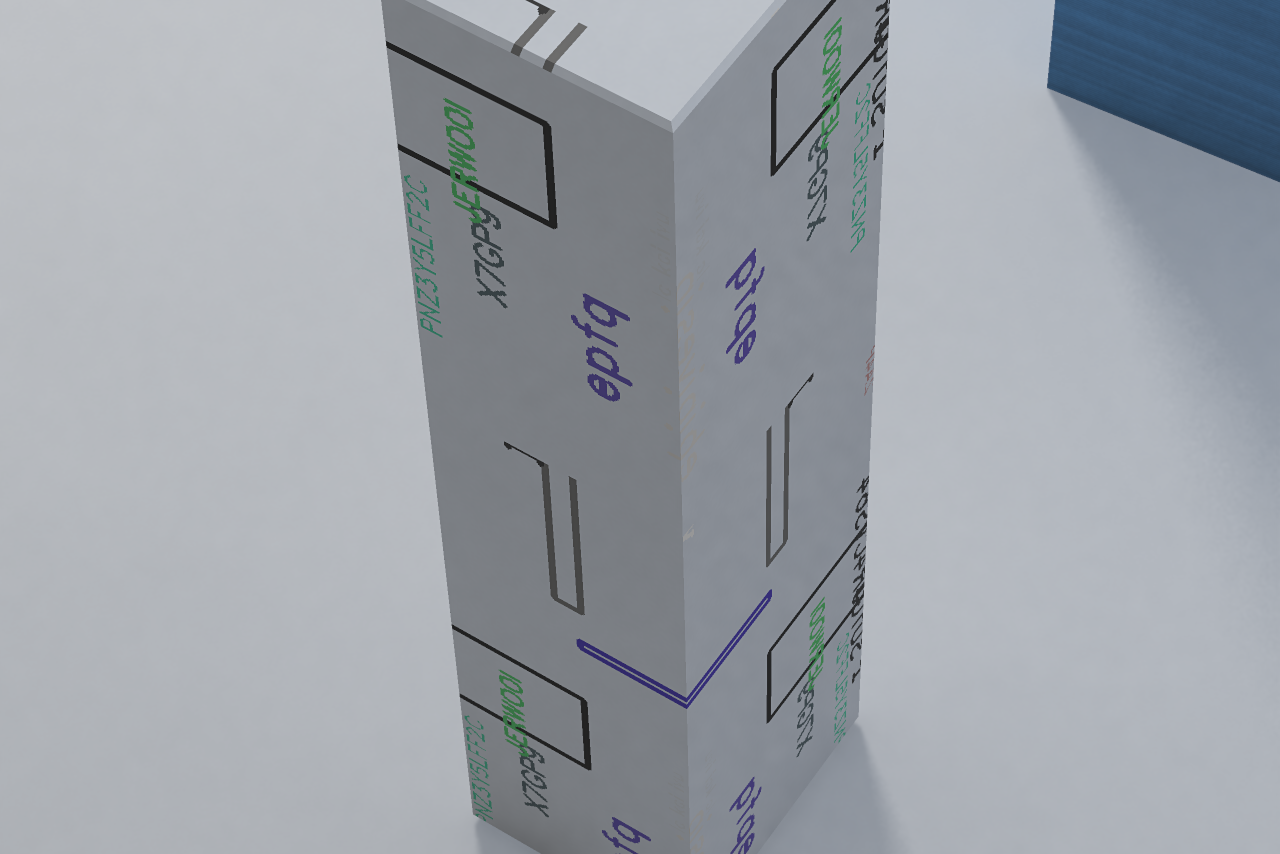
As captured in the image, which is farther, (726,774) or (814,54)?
(726,774)

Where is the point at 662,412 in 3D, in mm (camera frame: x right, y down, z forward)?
(3, -2, 491)

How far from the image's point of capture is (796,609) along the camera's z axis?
0.569m

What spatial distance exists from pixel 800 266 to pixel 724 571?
0.167 ft

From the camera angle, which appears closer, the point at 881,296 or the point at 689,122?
the point at 689,122

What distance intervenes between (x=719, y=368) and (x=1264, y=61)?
0.205 metres

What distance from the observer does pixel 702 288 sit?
475 millimetres

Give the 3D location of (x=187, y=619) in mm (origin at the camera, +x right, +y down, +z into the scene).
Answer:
(-74, 31, 638)

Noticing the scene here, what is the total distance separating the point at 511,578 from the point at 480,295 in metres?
0.064

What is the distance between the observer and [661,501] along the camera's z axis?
0.507 metres

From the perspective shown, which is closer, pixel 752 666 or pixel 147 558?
pixel 752 666

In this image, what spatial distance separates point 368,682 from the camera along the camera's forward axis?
63.0 centimetres

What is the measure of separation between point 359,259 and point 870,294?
0.170 metres

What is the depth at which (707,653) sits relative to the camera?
0.542 metres

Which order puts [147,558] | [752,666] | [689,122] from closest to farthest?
[689,122] → [752,666] → [147,558]

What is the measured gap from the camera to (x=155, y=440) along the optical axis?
0.660 meters

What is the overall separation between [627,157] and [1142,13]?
239 mm

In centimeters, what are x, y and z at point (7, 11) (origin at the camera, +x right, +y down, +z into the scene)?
(-11.6, -7.6, 71.7)

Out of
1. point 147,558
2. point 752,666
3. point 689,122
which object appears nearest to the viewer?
point 689,122

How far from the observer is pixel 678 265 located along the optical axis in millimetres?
465

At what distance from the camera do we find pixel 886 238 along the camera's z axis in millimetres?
682

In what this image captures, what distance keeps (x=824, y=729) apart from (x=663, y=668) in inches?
2.95

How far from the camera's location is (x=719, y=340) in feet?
1.604
